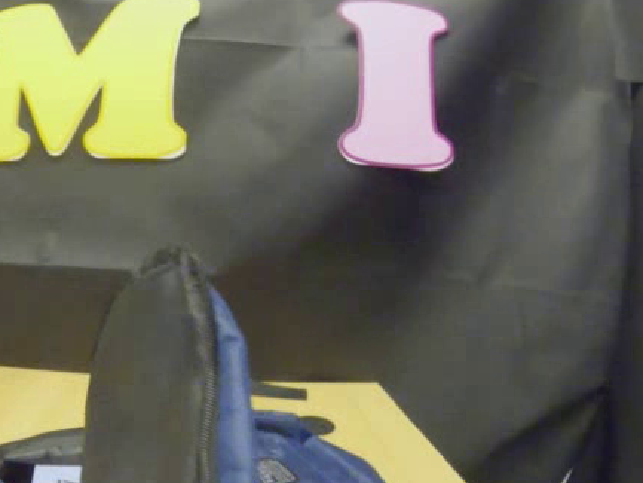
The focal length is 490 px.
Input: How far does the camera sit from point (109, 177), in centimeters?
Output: around 63.1 cm
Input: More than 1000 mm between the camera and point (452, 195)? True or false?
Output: false
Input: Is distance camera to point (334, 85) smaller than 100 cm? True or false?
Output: true
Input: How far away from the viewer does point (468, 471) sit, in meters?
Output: around 0.731 m
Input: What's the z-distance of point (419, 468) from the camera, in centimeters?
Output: around 49.6 cm
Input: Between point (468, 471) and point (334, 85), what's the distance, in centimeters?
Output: around 72.7 cm
